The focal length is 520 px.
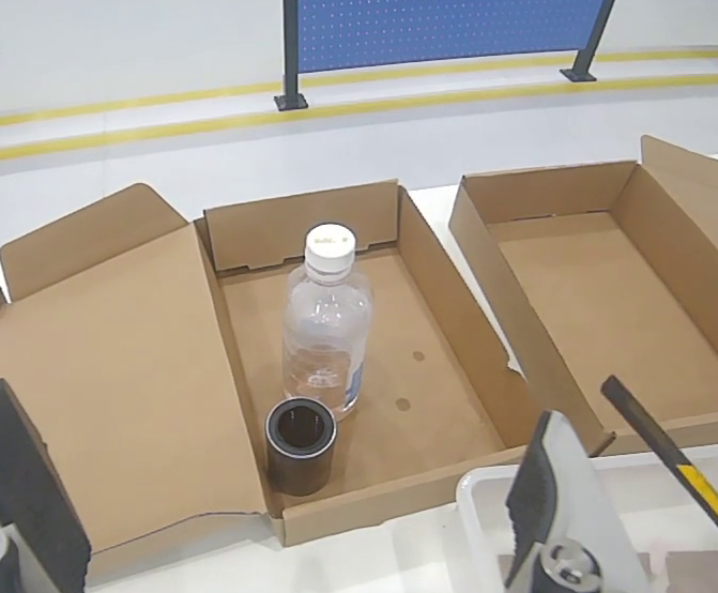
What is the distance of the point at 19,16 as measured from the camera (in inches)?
76.75

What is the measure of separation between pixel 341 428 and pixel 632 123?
104.13 inches

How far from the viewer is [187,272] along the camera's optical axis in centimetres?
45.9

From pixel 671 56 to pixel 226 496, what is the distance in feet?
11.733

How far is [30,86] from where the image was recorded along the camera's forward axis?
2.124 m

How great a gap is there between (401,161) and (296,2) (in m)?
0.789

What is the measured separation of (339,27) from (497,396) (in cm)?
233.2

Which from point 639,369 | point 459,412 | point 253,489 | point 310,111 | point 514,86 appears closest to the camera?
point 253,489

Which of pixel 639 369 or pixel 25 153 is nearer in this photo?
pixel 639 369

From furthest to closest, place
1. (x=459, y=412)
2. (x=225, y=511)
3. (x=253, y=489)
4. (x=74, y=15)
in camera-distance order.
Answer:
(x=74, y=15) > (x=459, y=412) > (x=253, y=489) > (x=225, y=511)

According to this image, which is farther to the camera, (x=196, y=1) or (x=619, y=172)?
(x=196, y=1)

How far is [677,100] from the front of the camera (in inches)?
110.17

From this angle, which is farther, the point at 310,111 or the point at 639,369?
the point at 310,111

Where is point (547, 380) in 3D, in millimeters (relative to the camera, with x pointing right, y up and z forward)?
(160, -72, 455)

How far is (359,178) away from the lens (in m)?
2.144

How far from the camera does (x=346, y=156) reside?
2.241 meters

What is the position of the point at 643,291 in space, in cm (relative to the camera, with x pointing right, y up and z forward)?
(29.8, 0.4, 58.9)

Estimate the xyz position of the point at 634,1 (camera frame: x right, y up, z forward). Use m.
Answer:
(1.273, 1.369, 2.748)

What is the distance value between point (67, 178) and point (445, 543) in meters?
2.179

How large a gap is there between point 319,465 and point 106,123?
2382mm

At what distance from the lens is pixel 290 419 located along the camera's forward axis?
36.5 centimetres

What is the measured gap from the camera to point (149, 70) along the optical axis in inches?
88.96

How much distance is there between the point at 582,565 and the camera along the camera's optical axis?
0.083m
